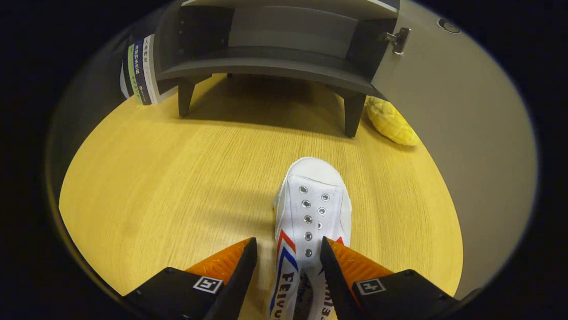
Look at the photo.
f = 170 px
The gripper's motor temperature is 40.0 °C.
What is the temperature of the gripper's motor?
40.0 °C
Please report the distance between the lens and the white canvas shoe at 311,231. Answer in m. No need to be exact.
around 0.13 m
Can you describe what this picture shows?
A gripper with black and orange fingers is positioned at a white shoe with red and blue markings, with a dark rack-like piece of furniture and a yellow object behind it.
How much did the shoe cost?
I can't tell the shoe's price from the photo.
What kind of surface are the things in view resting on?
They are resting on a light yellowish surface with a wood-grain look.
